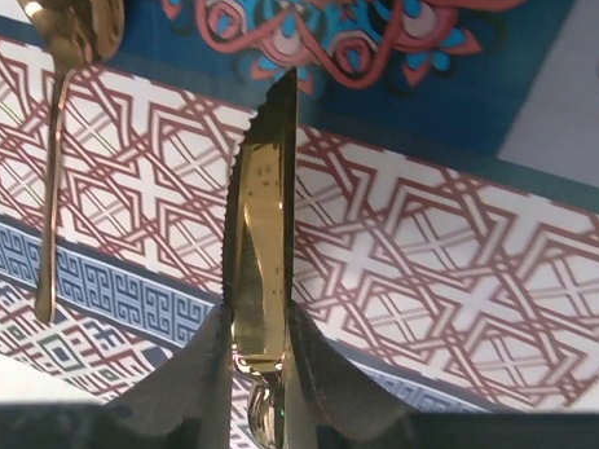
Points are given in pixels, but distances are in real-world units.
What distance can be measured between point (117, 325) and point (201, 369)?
0.162 meters

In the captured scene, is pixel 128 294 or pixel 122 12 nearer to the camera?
pixel 122 12

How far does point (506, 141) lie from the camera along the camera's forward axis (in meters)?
0.127

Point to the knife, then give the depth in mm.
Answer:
(264, 262), 130 mm

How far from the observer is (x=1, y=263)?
0.236m

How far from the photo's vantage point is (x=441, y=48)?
0.391ft

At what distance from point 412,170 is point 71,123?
0.111 metres

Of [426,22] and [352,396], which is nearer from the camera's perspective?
[352,396]

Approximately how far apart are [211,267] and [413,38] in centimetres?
10.8

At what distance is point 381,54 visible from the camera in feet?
0.406

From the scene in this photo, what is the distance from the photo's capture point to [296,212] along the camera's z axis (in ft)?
0.523

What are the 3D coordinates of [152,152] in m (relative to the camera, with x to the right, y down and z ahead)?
(-0.048, -0.023, 0.162)

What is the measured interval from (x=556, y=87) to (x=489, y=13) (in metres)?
0.022

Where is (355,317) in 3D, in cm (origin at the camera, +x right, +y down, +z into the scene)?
(2.0, 3.4, 18.1)

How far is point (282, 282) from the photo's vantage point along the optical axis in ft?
0.441

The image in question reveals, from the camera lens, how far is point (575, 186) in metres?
0.129

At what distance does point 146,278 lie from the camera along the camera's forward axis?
0.206 m

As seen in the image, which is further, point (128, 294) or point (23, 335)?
point (23, 335)
